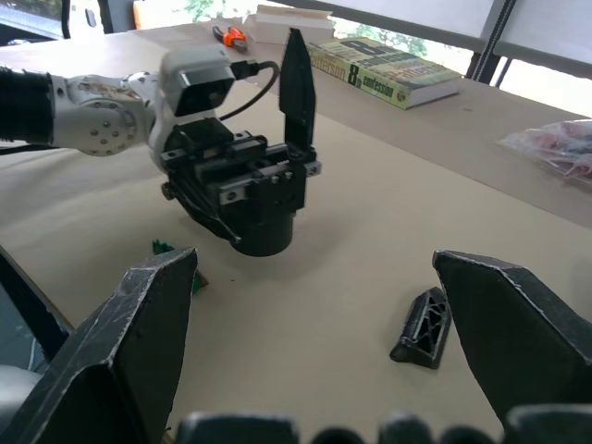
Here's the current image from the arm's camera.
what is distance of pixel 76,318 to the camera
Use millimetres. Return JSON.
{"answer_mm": 225}
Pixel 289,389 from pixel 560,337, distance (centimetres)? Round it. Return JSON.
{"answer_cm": 17}
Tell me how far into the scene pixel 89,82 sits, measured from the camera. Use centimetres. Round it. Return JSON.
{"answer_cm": 30}
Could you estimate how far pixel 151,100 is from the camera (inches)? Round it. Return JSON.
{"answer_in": 12}
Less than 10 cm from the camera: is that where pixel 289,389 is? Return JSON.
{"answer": false}
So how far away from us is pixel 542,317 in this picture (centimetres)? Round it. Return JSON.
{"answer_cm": 6}
